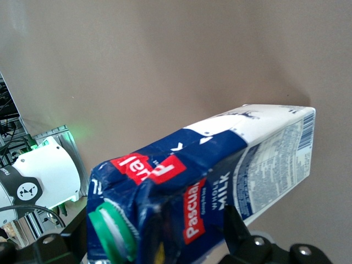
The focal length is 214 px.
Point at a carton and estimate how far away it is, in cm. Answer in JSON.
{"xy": [220, 165], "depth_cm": 12.8}
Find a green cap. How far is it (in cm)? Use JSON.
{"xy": [110, 228], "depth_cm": 10.1}
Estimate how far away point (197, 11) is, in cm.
24.0
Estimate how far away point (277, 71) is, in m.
0.213
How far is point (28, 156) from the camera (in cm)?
48.6
